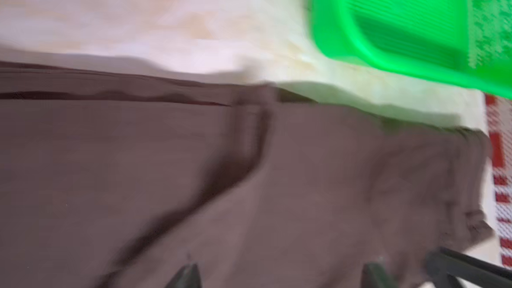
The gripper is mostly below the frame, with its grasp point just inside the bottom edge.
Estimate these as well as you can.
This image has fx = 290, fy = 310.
(1) For alignment with the cloth located at [47, 184], would you move the gripper left or right?
Solution: Left.
(2) How much farther forward along the approach axis is the cloth located at [47, 184] than the fingertips?
Solution: 10.1 centimeters.
